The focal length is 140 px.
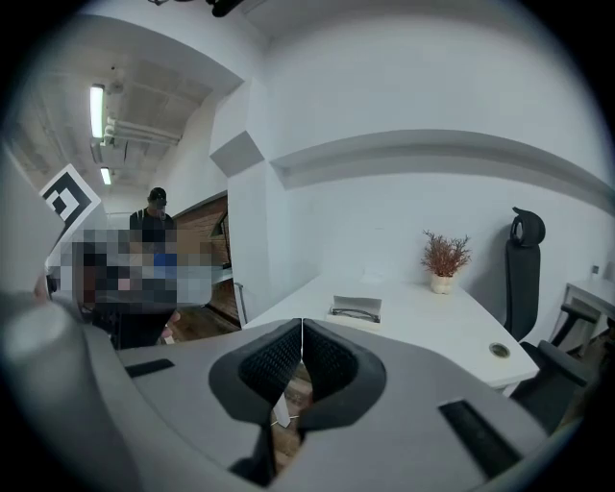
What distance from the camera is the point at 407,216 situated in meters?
0.639

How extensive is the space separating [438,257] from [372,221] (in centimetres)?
36.5

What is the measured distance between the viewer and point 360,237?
75.9 cm

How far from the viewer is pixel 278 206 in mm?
883

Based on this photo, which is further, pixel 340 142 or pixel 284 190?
pixel 284 190

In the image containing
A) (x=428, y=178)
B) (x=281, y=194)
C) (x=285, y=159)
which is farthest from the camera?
(x=281, y=194)

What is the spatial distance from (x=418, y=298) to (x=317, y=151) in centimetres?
86.9

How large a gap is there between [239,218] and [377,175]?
34.65 inches

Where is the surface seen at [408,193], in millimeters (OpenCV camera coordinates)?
(517, -266, 622)

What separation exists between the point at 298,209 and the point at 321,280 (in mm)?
467

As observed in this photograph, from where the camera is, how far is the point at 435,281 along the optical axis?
50.6 cm

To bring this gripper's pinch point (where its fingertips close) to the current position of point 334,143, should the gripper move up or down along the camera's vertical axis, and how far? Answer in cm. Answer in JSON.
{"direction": "up", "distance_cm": 56.8}

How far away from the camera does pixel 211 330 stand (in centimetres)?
128.8

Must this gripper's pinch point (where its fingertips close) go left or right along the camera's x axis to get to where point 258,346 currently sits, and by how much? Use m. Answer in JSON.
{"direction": "left", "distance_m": 0.018}

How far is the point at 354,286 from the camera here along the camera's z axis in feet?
2.205

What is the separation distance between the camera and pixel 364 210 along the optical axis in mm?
736

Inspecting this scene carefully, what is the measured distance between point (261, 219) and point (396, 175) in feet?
2.557

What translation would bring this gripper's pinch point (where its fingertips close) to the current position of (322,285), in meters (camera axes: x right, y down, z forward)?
(0.086, 0.146, 0.605)

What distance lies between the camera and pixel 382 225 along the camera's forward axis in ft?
2.298

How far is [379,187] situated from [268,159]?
2.161 feet

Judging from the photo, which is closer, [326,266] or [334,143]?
[334,143]

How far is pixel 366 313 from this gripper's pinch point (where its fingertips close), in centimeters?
37.7

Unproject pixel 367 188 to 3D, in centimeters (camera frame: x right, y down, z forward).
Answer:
(32.6, -30.8, 71.5)

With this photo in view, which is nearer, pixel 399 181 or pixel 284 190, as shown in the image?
pixel 399 181

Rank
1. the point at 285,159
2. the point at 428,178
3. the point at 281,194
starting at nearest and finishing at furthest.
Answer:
the point at 428,178 < the point at 285,159 < the point at 281,194

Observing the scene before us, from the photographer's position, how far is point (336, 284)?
28.16 inches

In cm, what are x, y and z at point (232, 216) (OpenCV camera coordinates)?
(-53.2, -21.1, 95.9)
